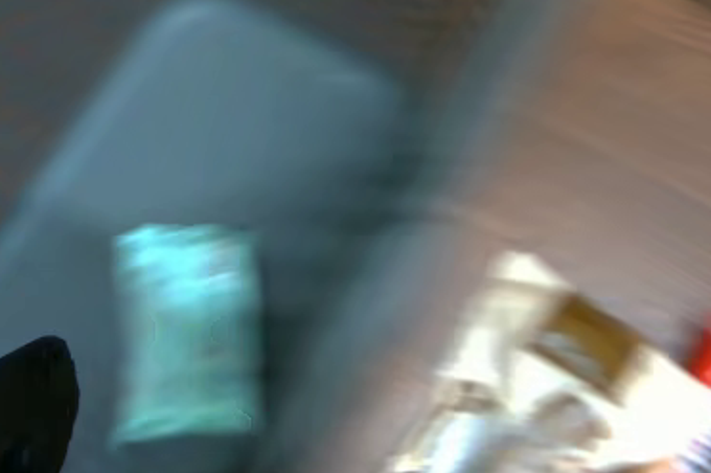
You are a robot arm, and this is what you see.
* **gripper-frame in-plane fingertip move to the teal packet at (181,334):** Left 14 centimetres, down 22 centimetres.
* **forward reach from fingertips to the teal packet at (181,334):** 25 centimetres.
